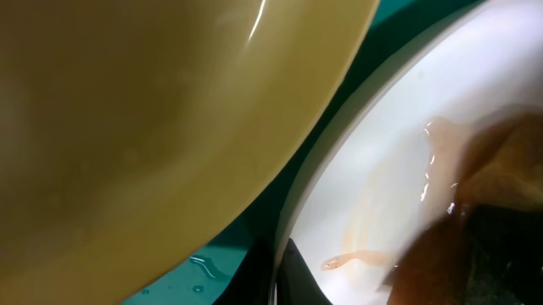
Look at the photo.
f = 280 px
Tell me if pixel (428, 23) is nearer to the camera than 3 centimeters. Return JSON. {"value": false}
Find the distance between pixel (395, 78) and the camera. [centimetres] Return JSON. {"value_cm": 8.3}
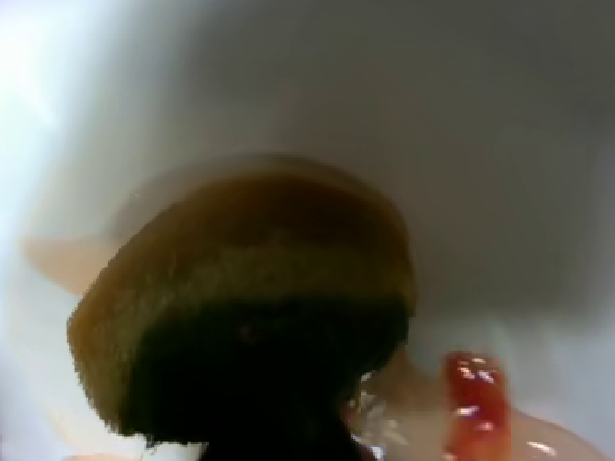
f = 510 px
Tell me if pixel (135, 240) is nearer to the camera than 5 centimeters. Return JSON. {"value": false}
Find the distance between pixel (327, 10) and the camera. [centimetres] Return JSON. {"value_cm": 6.9}
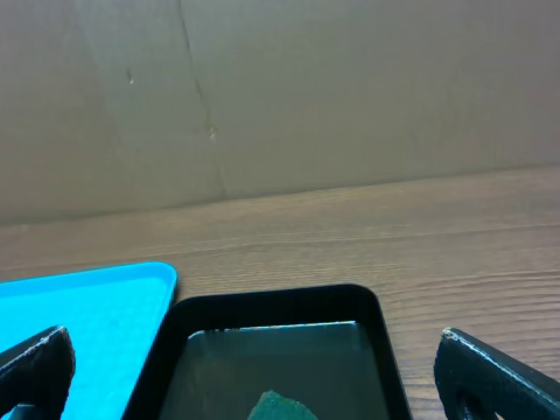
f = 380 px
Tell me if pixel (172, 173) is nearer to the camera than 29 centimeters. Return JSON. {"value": false}
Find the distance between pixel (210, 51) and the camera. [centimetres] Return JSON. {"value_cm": 54.6}
